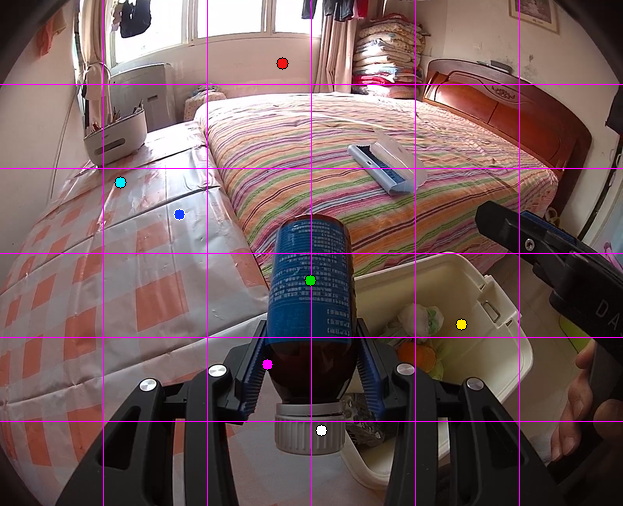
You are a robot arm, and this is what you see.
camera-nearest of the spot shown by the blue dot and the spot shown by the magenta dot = The spot shown by the magenta dot
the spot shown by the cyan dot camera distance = 377 mm
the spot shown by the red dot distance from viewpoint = 1892 mm
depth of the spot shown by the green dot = 101 mm
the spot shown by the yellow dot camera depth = 251 mm
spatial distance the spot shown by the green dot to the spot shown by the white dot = 62 mm
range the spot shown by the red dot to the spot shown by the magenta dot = 2872 mm
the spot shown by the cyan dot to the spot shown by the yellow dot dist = 672 mm
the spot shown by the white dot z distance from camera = 75 mm
